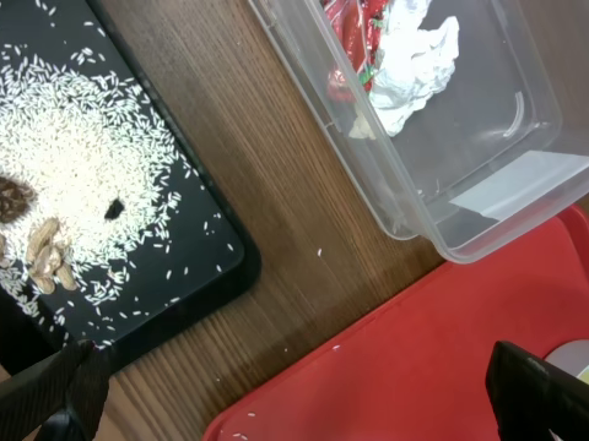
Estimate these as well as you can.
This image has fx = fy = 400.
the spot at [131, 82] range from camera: 284 millimetres
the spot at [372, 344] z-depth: 356 millimetres
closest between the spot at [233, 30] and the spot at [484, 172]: the spot at [233, 30]
